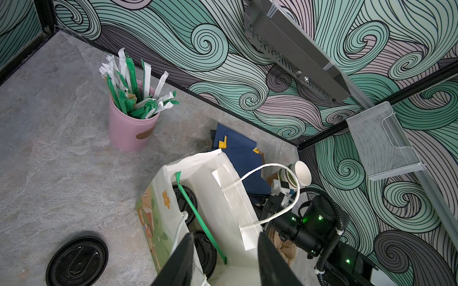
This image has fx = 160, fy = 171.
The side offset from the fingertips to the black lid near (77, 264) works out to 0.276 meters left.
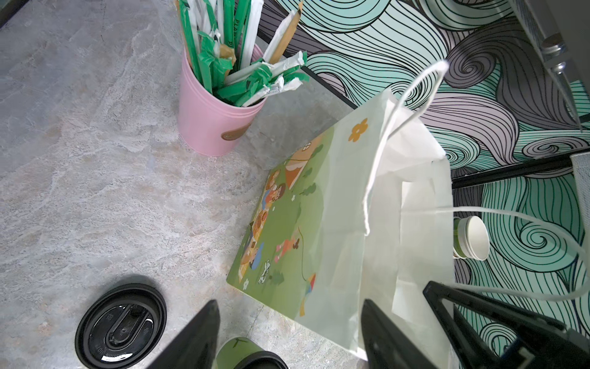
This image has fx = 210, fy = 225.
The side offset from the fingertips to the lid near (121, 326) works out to 0.201 meters left.
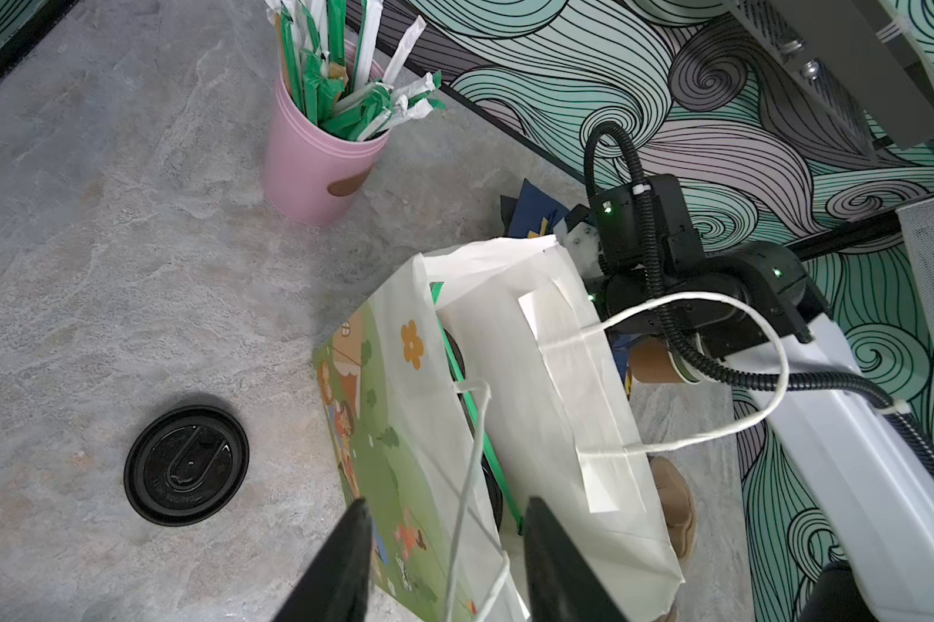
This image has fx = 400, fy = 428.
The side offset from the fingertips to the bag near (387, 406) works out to 0.036 meters left.
